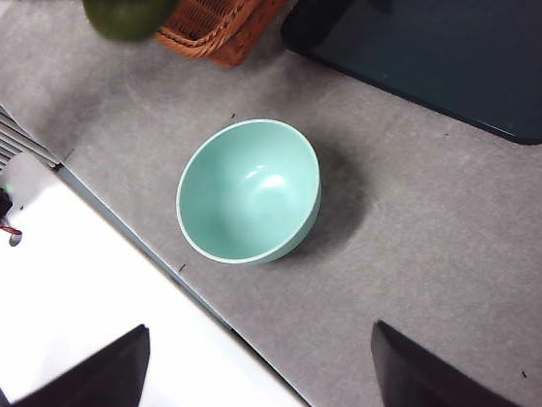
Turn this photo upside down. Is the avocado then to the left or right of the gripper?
right
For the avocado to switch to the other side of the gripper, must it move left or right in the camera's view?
right
